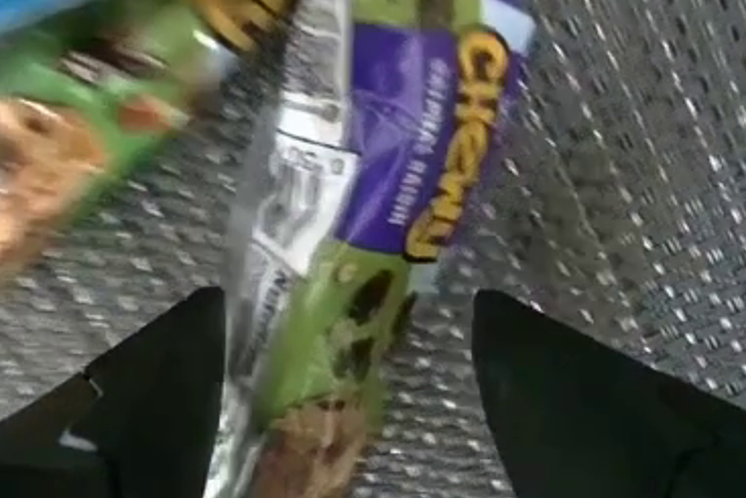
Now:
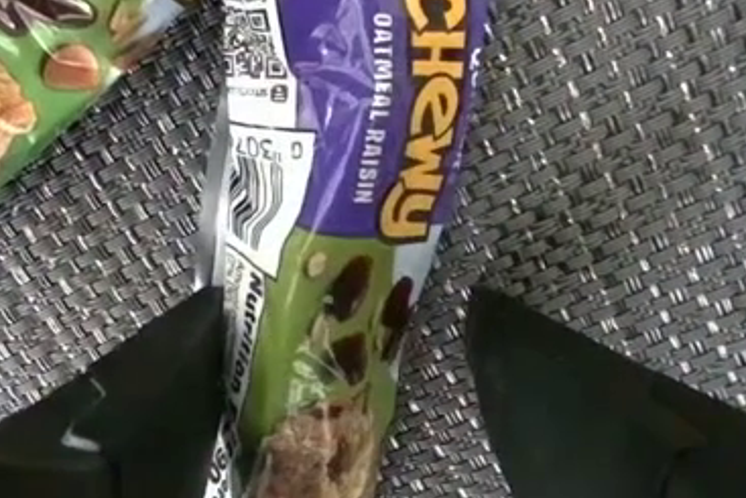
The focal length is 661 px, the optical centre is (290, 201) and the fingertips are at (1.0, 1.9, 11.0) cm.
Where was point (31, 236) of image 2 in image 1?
[94, 260]
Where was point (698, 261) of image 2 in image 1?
[709, 262]
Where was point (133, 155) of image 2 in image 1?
[183, 183]
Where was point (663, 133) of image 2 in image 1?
[672, 147]
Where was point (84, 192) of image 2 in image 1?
[141, 217]
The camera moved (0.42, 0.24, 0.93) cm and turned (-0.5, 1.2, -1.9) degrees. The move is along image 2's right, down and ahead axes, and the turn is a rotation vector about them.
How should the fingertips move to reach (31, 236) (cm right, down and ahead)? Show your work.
Same point in image 1: (94, 260)
Lens distortion: small
Without the rotation = (94, 260) rotated by (0.5, -1.2, 1.9) degrees = (77, 248)
Disparity in x = 77 - 31 = 46 px
Pixels from centre = 77 - 290 = -213 px
Depth = (focal length · move right - pixels from centre · move ahead) / disparity = (661 · 0.42 - (-213) · 0.93) / 46 = (277.62 - (-198.09)) / 46 = 475.71 / 46 = 10.3 cm
Right of the camera = (x - centre x) · depth / focal length = (31 - 290) · 10.3 / 661 = -4.0 cm
Down from the camera = (y - centre y) · depth / focal length = (236 - 201) · 10.3 / 661 = 0.5 cm
Offset = (right, down, depth) - fingertips = (-4.0, 0.5, 10.3) - (1.0, 1.9, 11.0) = (-5.0, -1.4, -0.7) cm
Between the fingers? no
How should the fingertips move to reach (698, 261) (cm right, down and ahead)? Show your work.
Same point in image 1: (709, 262)
Lens distortion: small, but the shift is too small to rely on once the turn is undone
Estimated depth ≈ 9.9 cm
Right of the camera = (x - centre x) · depth / focal length = (698 - 290) · 9.9 / 661 = 6.1 cm
Down from the camera = (y - centre y) · depth / focal length = (261 - 201) · 9.9 / 661 = 0.9 cm
Offset = (right, down, depth) - fingertips = (6.1, 0.9, 9.9) - (1.0, 1.9, 11.0) = (5.1, -1.0, -1.1) cm
Between the fingers? no
